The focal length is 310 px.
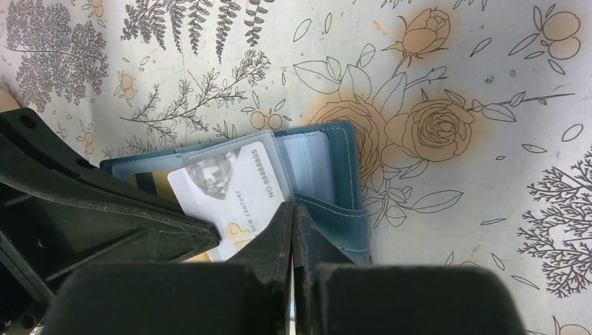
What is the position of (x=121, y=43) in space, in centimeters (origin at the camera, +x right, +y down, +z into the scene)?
(-11.5, -8.2, 20.5)

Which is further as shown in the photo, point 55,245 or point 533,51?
point 55,245

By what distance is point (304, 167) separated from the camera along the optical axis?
0.497ft

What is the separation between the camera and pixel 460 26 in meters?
0.12

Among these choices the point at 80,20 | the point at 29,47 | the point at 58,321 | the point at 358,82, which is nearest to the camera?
the point at 58,321

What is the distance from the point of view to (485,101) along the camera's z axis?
0.400 feet

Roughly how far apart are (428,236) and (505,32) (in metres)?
0.09

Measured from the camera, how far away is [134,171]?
0.620 ft

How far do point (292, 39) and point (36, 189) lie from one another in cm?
13.4

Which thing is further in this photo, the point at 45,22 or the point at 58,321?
the point at 45,22

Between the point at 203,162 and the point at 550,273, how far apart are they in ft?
0.52

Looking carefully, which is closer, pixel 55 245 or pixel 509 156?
pixel 509 156

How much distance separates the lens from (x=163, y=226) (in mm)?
157

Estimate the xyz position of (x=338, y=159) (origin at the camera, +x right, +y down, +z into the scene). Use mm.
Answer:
(20, -4, 148)

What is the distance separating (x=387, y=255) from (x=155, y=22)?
187 millimetres

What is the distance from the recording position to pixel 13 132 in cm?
14.8

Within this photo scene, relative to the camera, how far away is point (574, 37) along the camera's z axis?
0.11 metres

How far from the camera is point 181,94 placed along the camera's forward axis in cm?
18.8

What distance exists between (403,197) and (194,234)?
0.346ft

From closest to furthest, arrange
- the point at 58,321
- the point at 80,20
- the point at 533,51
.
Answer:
1. the point at 58,321
2. the point at 533,51
3. the point at 80,20

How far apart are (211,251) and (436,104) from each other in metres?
0.13

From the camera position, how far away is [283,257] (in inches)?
3.23

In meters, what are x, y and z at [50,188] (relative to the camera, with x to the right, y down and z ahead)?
(-0.110, 0.009, 0.138)
